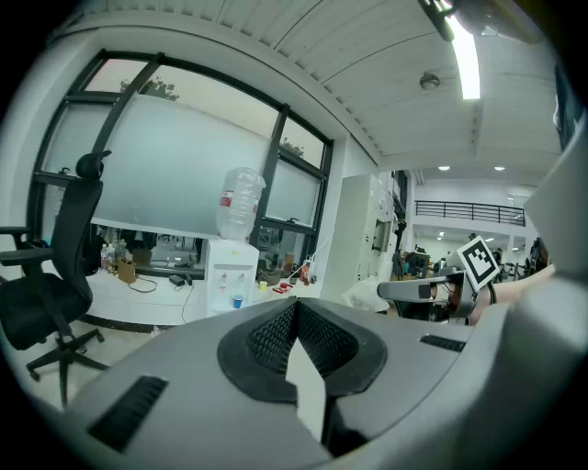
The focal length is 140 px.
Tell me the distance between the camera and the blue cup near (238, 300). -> about 0.79 m
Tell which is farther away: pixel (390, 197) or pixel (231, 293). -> pixel (390, 197)
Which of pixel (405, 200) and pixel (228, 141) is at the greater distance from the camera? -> pixel (405, 200)
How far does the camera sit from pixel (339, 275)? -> about 1.64 m
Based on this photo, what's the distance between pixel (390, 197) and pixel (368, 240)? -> about 1.10 m
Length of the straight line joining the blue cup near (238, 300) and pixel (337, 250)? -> about 1.32 m
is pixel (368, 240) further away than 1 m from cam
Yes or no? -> yes
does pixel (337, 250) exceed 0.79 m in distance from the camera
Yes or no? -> yes
